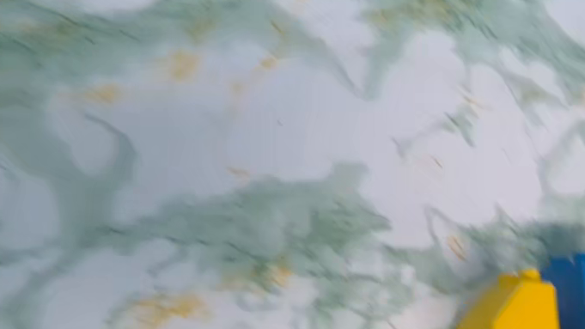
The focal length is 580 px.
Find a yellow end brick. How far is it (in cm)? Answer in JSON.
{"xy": [513, 319], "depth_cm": 23.7}
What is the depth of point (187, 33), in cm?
25.5
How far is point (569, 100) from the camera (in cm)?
33.0
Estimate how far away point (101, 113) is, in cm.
23.0
